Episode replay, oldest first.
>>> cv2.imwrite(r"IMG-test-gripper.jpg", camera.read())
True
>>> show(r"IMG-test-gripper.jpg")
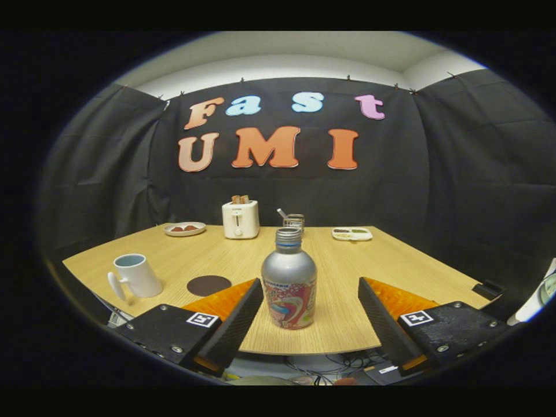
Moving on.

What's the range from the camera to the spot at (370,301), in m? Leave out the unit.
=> 0.096
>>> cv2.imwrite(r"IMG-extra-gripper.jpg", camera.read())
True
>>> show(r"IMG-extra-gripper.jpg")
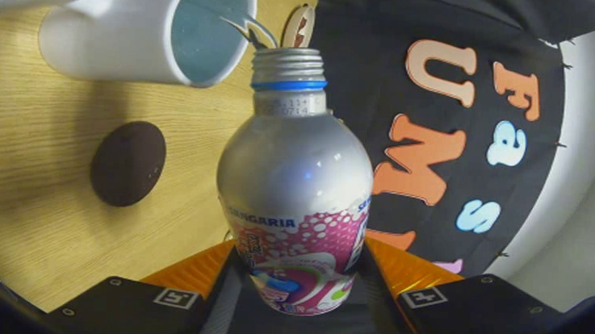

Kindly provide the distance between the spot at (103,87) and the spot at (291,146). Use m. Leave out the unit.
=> 0.210
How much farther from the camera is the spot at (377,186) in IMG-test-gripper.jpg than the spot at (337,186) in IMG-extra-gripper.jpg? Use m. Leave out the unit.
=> 0.812
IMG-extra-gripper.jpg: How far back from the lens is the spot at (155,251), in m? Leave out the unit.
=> 0.381
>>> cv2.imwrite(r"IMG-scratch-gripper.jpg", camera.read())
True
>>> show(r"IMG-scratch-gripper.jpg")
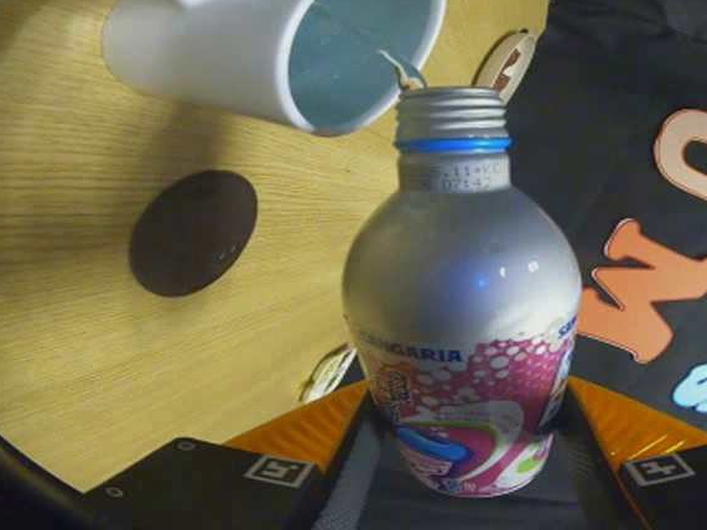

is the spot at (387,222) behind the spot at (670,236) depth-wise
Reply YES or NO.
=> NO.
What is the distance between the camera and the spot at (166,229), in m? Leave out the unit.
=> 0.274
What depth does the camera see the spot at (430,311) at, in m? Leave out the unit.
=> 0.087
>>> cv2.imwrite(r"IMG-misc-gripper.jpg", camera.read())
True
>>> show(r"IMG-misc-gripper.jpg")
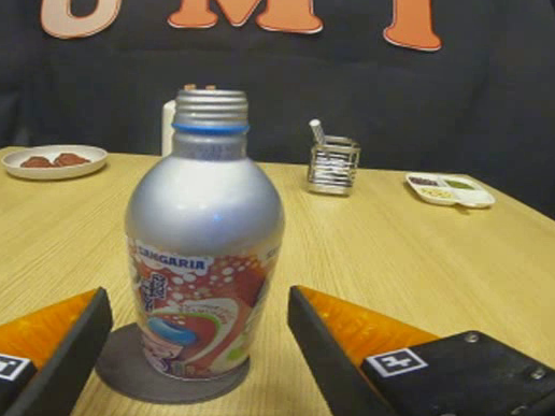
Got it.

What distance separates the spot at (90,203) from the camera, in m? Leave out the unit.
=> 0.420
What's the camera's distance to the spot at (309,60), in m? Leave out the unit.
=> 0.730
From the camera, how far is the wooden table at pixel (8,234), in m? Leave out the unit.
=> 0.293
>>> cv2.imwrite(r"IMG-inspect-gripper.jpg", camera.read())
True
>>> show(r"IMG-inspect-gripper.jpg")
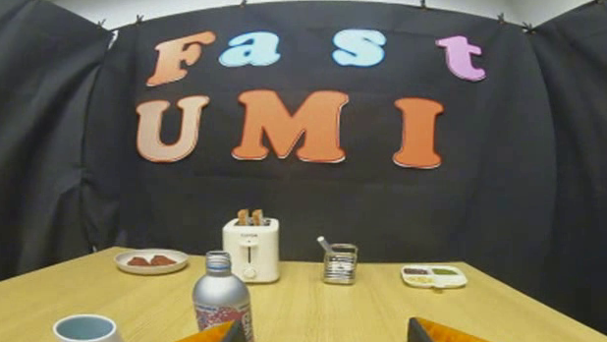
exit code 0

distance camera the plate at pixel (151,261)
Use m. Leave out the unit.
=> 0.739
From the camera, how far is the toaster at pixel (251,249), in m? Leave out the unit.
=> 0.646
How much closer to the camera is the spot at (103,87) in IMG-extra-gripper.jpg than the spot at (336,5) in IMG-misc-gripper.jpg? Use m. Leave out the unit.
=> 0.475
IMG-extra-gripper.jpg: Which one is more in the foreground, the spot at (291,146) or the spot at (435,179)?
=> spot at (291,146)
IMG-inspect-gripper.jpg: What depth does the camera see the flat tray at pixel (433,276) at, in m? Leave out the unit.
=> 0.672
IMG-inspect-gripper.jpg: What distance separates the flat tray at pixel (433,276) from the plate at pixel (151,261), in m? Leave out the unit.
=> 0.678
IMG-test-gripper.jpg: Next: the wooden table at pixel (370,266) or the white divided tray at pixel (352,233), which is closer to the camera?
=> wooden table
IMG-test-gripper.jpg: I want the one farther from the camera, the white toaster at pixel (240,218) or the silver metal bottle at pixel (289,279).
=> white toaster
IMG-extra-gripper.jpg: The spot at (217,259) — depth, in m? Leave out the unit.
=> 0.113
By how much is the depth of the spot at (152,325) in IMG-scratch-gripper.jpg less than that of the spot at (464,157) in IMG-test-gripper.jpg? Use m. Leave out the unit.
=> 0.230
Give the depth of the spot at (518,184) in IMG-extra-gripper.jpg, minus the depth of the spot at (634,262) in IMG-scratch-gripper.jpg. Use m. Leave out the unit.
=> 0.113
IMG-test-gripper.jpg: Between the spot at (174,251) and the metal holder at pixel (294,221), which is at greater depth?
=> metal holder at pixel (294,221)
